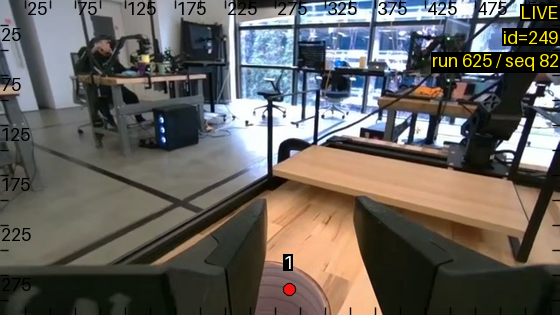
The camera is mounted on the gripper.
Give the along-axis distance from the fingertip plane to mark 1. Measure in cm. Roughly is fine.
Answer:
6 centimetres
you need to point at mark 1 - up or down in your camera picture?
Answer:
Down
